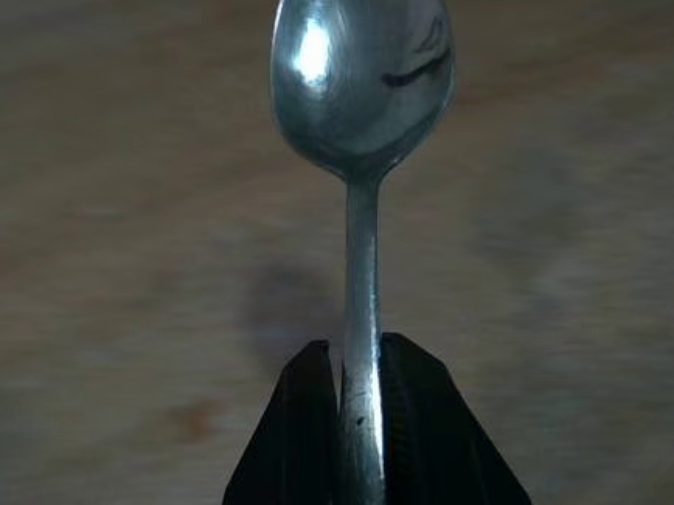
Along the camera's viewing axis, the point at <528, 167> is 29 centimeters out.
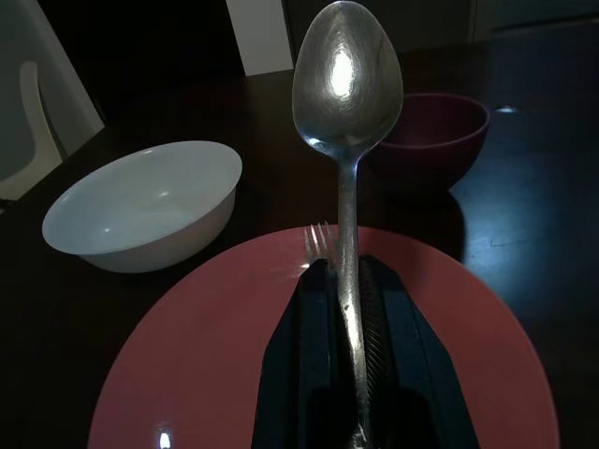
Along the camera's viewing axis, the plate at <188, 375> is 19 centimeters out.
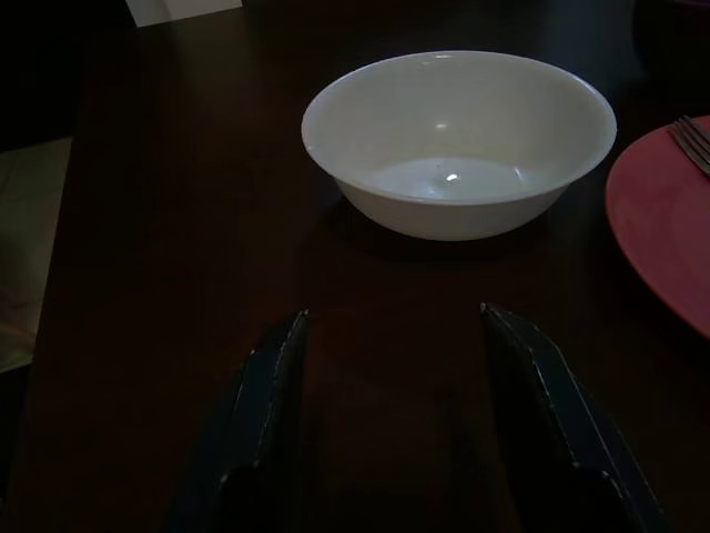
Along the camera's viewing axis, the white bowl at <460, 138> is 28 centimeters out.
